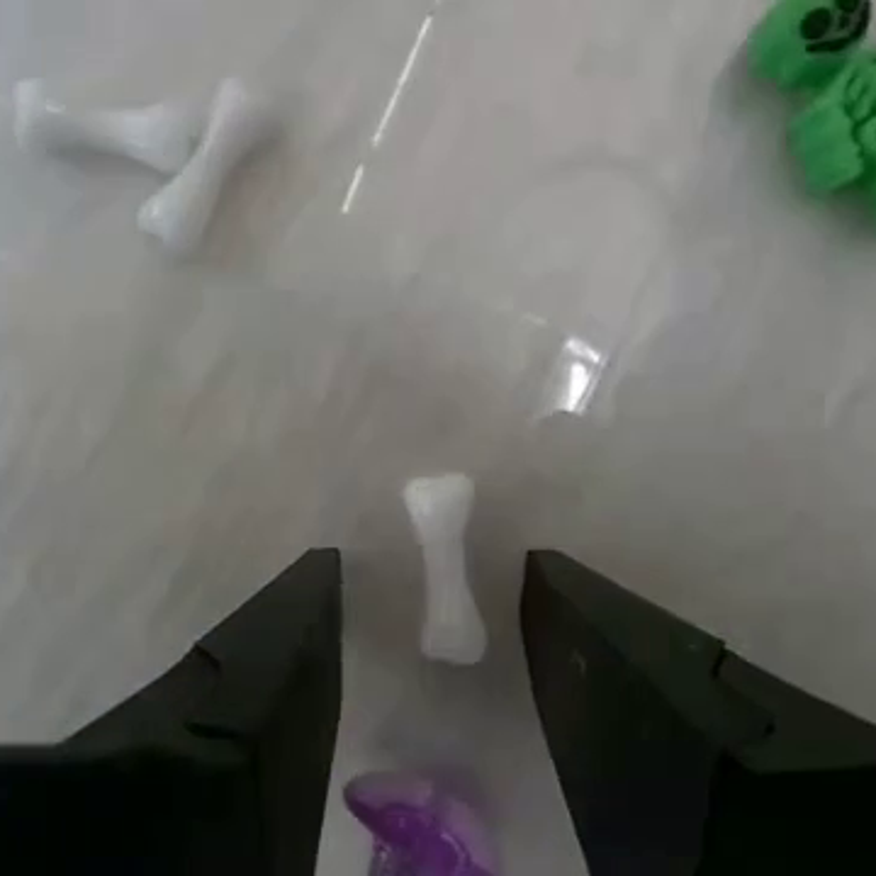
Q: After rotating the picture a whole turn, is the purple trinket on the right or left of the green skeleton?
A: left
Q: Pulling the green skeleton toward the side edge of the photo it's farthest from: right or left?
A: left
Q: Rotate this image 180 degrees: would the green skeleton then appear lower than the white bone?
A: yes
